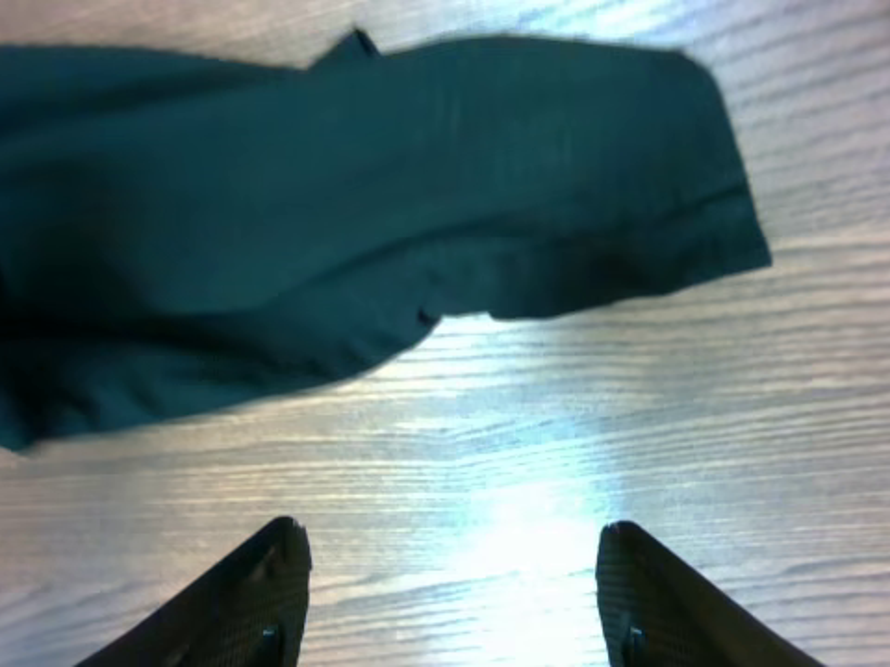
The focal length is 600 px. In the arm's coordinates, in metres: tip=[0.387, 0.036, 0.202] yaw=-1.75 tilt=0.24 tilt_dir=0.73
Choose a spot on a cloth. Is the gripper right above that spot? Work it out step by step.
Cloth: pixel (178, 230)
Where the gripper would land: (534, 283)
Gap right in the picture ≈ -0.187 m
Gap up in the picture ≈ 0.021 m
Picture right, in the arm's axes = (cos(yaw), sin(yaw)) = (cos(-1.75), sin(-1.75)) = (-0.178, -0.984)
Picture up, in the arm's axes = (-sin(yaw), cos(yaw)) = (0.984, -0.178)
Move = gap right × picture right + gap up × picture up = -0.187 × (-0.178, -0.984) + 0.021 × (0.984, -0.178) = (0.054, 0.180) m
Target = tip + move = (0.387, 0.036) + (0.054, 0.180) = (0.441, 0.216) m
Distance to move = √(0.054² + 0.180²) = 0.188 m
Lined up (within 0.02 m)? 0.188 ≥ 0.02, so no
